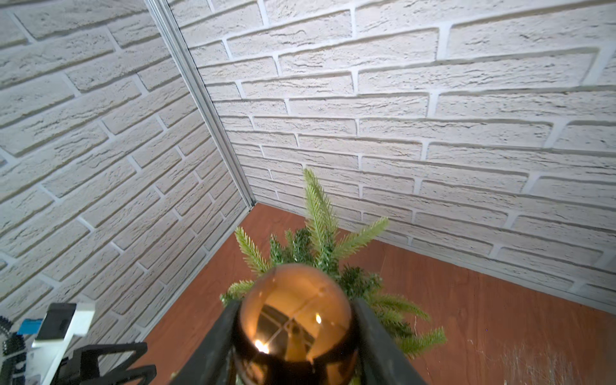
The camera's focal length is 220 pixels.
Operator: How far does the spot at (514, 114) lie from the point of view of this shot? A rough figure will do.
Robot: ~0.32 metres
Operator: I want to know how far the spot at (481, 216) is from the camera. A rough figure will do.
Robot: ~0.45 metres
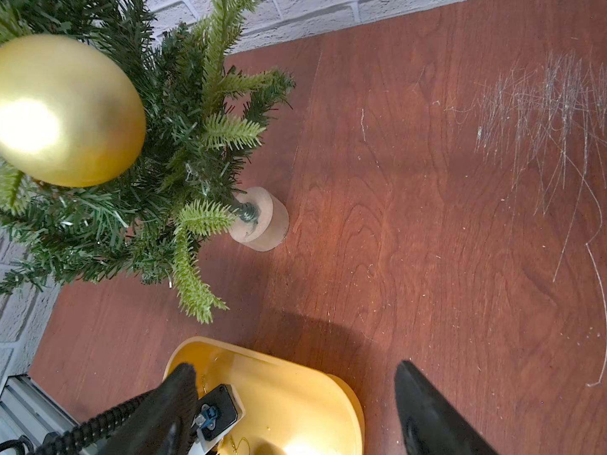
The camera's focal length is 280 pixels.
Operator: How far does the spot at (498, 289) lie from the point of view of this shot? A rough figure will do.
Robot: ~0.28 metres
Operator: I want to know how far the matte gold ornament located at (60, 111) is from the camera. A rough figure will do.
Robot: ~0.10 metres
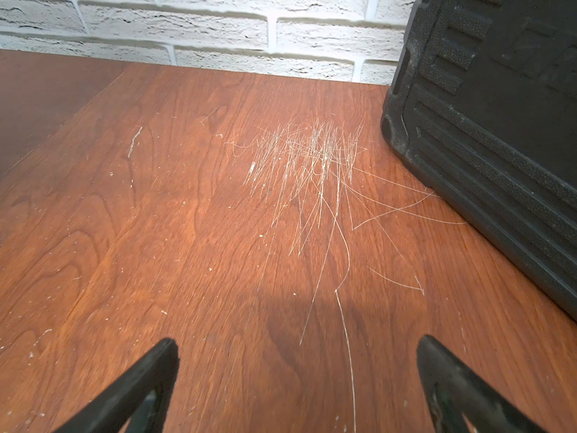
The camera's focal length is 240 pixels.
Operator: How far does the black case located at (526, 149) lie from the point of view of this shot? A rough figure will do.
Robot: ~0.15 metres
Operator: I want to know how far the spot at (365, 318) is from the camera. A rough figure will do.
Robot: ~0.16 metres
